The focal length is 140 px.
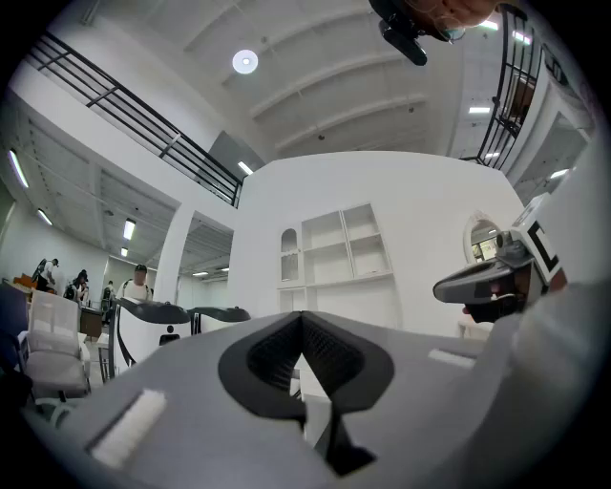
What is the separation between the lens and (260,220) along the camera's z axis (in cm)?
215.1

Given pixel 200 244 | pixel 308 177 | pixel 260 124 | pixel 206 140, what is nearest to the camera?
pixel 308 177

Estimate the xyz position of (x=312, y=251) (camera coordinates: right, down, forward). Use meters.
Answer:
(0.091, 0.085, 1.349)

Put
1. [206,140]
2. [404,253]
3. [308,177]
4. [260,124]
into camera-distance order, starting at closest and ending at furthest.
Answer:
[404,253], [308,177], [206,140], [260,124]

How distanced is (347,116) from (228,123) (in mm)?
3573

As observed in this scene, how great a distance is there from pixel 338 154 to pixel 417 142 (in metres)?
3.462

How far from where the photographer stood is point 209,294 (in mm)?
5061

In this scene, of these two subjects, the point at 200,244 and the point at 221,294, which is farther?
the point at 221,294

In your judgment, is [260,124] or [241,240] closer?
[241,240]

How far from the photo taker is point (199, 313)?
1.119 meters

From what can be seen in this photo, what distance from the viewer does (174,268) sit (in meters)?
1.355

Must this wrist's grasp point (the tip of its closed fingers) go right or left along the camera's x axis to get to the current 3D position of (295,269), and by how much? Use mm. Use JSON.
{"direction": "left", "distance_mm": 76}

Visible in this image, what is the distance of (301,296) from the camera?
1.444 m

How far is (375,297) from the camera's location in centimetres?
112.4

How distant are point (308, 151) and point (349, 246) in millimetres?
4559

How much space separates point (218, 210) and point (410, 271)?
2686 millimetres

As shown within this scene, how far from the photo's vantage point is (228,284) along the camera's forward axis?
2008 millimetres

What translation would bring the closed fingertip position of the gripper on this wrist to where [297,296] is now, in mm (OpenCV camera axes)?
(-67, 515, 1350)

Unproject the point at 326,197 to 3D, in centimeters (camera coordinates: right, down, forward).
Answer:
(28.5, -56.5, 172.5)

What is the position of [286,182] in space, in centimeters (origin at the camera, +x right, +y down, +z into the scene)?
(-25.7, -95.5, 218.8)

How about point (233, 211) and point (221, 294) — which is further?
point (221, 294)

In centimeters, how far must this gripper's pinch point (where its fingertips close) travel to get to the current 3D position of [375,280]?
126.5

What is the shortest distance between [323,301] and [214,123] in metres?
4.379

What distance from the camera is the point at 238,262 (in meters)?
2.059

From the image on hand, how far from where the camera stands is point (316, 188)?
185.1cm

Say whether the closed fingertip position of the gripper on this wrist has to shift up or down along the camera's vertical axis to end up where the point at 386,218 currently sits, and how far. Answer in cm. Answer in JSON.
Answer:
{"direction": "up", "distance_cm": 29.4}

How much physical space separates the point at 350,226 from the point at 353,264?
0.496m
